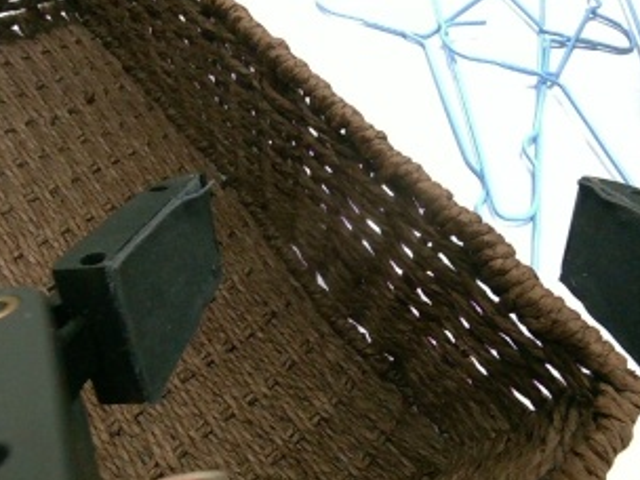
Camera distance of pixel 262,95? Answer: 17.5 centimeters
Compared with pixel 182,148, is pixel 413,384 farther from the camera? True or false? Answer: False
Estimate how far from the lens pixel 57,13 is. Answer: 32.2 centimeters
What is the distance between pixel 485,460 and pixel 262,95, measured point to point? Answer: 15.1 centimeters
